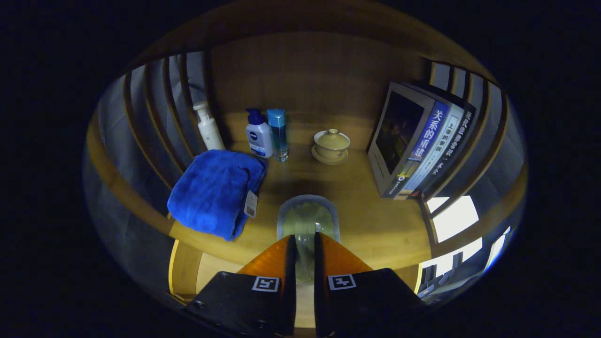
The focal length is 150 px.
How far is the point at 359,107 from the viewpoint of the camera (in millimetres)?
329

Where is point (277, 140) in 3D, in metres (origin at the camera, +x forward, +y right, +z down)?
(0.333, -0.060, -0.090)

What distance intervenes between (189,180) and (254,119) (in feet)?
0.661

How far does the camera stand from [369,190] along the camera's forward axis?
1.046ft

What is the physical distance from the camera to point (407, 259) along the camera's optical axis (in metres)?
0.194

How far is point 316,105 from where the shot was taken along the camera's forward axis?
0.342 m

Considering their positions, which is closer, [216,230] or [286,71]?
[216,230]

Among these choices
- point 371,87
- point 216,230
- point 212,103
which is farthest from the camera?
point 212,103

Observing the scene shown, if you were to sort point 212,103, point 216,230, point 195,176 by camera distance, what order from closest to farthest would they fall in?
point 216,230, point 195,176, point 212,103

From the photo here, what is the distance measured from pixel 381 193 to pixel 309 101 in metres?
0.297

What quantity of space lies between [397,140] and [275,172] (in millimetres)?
276

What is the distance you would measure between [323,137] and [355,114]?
11.4cm

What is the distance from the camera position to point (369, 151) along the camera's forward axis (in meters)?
0.400

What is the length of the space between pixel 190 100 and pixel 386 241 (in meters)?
0.532

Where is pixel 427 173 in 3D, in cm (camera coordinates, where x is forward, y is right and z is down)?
(22.3, 23.1, -0.4)

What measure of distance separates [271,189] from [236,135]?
262 mm

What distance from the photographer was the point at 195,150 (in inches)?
12.05

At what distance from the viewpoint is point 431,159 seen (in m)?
0.197

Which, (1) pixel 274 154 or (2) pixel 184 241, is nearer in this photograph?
(2) pixel 184 241

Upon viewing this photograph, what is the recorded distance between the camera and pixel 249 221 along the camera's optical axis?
0.262 meters

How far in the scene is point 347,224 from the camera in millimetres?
260

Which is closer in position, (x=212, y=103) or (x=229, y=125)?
(x=212, y=103)

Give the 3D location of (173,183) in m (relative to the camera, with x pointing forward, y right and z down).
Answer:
(0.246, -0.287, 0.022)
